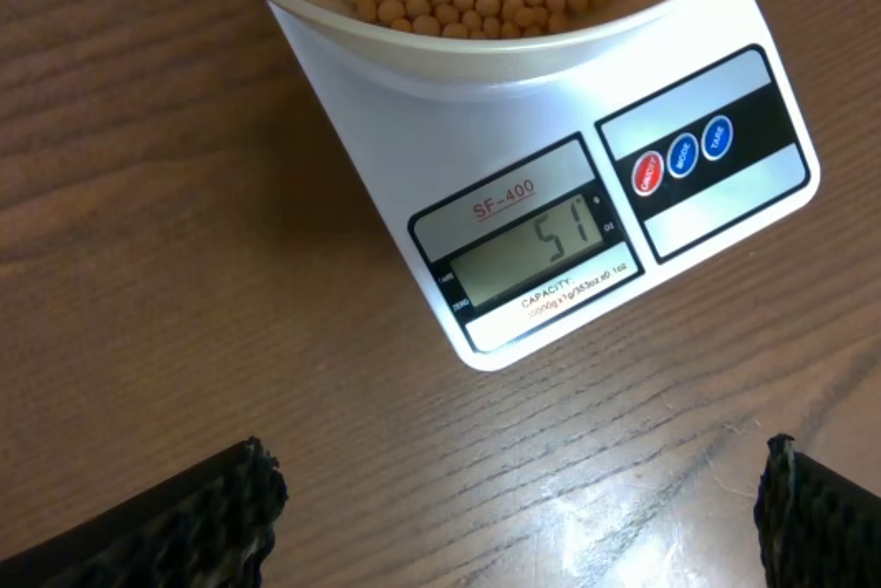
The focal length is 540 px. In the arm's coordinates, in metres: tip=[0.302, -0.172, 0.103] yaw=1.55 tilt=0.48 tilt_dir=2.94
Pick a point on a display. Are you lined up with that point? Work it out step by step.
Display: at (558, 234)
Going straight down, the gripper lands at: (491, 383)
Offset right in the picture ≈ 0.022 m
Offset up in the picture ≈ 0.055 m
Picture right, in the arm's axes = (cos(yaw), sin(yaw)) = (cos(1.55), sin(1.55)) = (0.021, 1.000)
Picture up, in the arm's axes = (-sin(yaw), cos(yaw)) = (-1.000, 0.021)
Move = offset right × picture right + offset up × picture up = 0.022 × (0.021, 1.000) + 0.055 × (-1.000, 0.021) = (-0.055, 0.023) m
Goal = tip + move = (0.302, -0.172) + (-0.055, 0.023) = (0.247, -0.149) m
Length of the move = √((-0.055)² + 0.023²) = 0.060 m
Lined up (within 0.02 m)? 0.060 ≥ 0.02, so no
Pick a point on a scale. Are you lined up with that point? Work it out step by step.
Scale: at (562, 184)
Going straight down, the gripper lands at: (491, 383)
Offset right in the picture ≈ 0.022 m
Offset up in the picture ≈ 0.072 m
Picture right, in the arm's axes = (cos(yaw), sin(yaw)) = (cos(1.55), sin(1.55)) = (0.021, 1.000)
Picture up, in the arm's axes = (-sin(yaw), cos(yaw)) = (-1.000, 0.021)
Move = offset right × picture right + offset up × picture up = 0.022 × (0.021, 1.000) + 0.072 × (-1.000, 0.021) = (-0.072, 0.024) m
Goal = tip + move = (0.302, -0.172) + (-0.072, 0.024) = (0.230, -0.148) m
Length of the move = √((-0.072)² + 0.024²) = 0.076 m
Lined up (within 0.02 m)? 0.076 ≥ 0.02, so no
